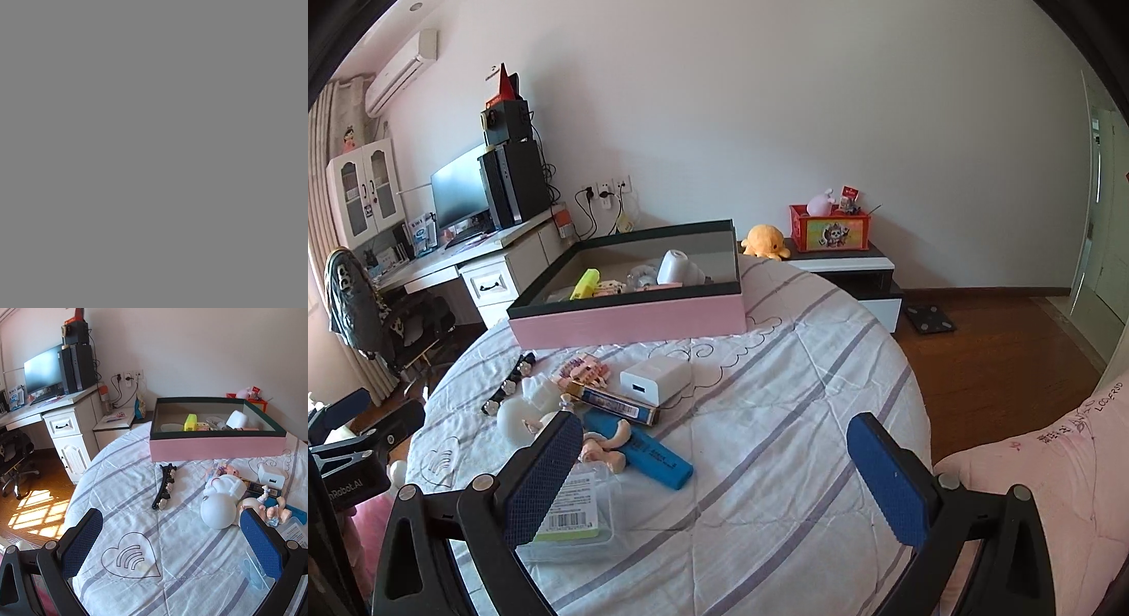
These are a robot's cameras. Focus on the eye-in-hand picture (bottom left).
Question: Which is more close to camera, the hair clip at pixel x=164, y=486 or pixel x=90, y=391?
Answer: It's the hair clip at pixel x=164, y=486.

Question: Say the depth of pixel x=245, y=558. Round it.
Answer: 14 cm or so.

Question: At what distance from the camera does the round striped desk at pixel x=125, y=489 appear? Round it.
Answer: The depth is 26 cm.

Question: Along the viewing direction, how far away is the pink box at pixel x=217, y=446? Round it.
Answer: Estimated at 28 cm.

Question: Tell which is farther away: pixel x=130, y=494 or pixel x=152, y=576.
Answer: Pixel x=130, y=494 is more distant.

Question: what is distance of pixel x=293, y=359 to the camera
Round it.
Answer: Depth: 95 cm.

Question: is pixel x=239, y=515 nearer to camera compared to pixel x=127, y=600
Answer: No.

